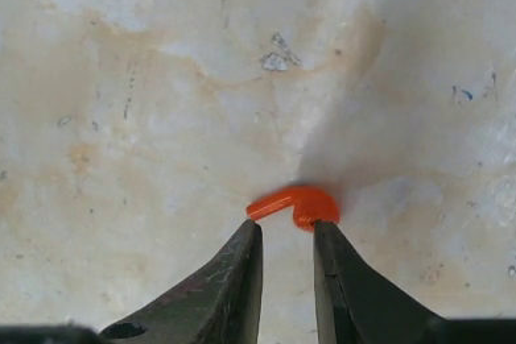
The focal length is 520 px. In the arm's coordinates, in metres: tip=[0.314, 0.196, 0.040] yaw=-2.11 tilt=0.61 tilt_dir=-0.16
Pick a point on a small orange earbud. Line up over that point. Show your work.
Small orange earbud: at (310, 203)
Going straight down, the gripper lands at: (309, 198)
Offset right in the picture ≈ 0.001 m
Offset up in the picture ≈ -0.002 m
Picture right, in the arm's axes = (cos(yaw), sin(yaw)) = (cos(-2.11), sin(-2.11)) = (-0.513, -0.858)
Picture up, in the arm's axes = (-sin(yaw), cos(yaw)) = (0.858, -0.513)
Move = offset right × picture right + offset up × picture up = 0.001 × (-0.513, -0.858) + (-0.002) × (0.858, -0.513) = (-0.002, 0.000) m
Goal = tip + move = (0.314, 0.196) + (-0.002, 0.000) = (0.312, 0.196) m
Distance to move = √((-0.002)² + 0.000²) = 0.002 m
Already lined up (within 0.02 m)? 0.002 < 0.02, so yes
